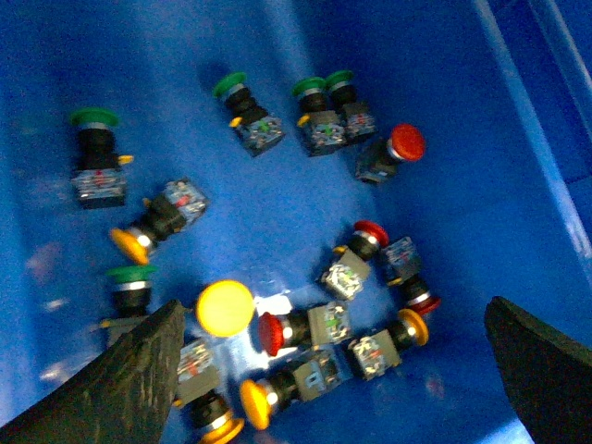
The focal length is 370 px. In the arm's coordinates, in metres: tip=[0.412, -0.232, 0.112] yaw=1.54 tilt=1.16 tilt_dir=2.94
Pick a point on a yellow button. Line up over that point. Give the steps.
Yellow button: pixel (224, 308)
Going straight down, the gripper lands at: (190, 416)
Gap right in the picture ≈ 0.004 m
Gap up in the picture ≈ 0.062 m
Picture right, in the arm's axes = (cos(yaw), sin(yaw)) = (cos(1.54), sin(1.54)) = (0.031, 1.000)
Picture up, in the arm's axes = (-sin(yaw), cos(yaw)) = (-1.000, 0.031)
Move = gap right × picture right + gap up × picture up = 0.004 × (0.031, 1.000) + 0.062 × (-1.000, 0.031) = (-0.062, 0.006) m
Target = tip + move = (0.412, -0.232) + (-0.062, 0.006) = (0.350, -0.226) m
Length of the move = √((-0.062)² + 0.006²) = 0.062 m
Lined up already (within 0.02 m)? 0.062 ≥ 0.02, so no
